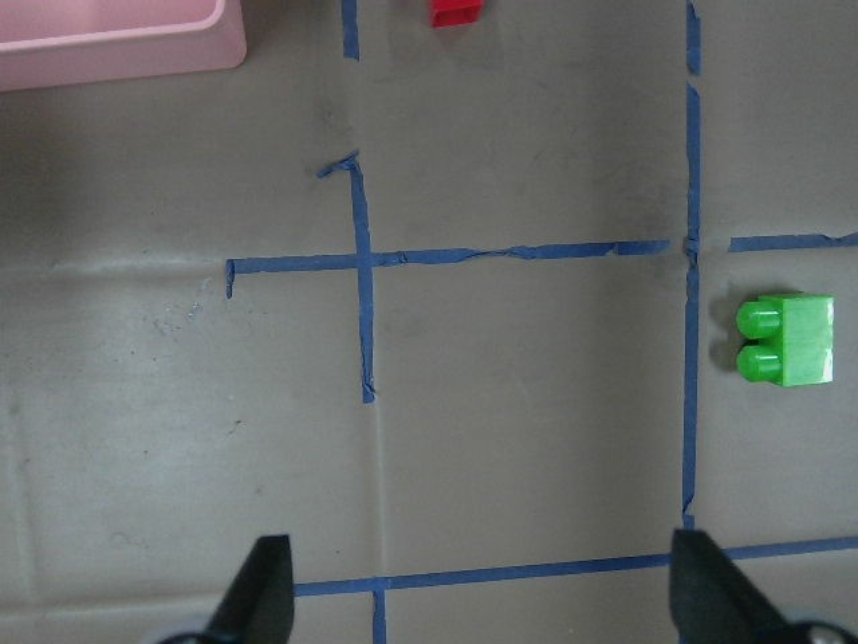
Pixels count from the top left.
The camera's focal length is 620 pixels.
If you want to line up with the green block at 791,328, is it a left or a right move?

right

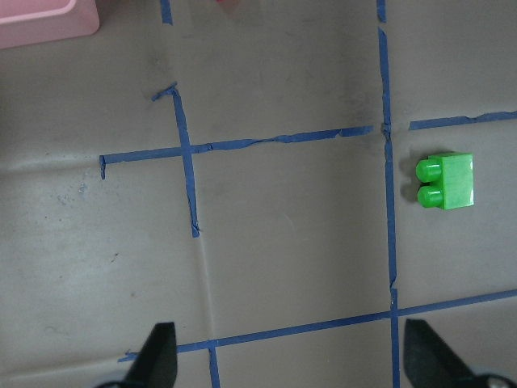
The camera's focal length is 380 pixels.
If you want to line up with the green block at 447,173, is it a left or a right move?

right

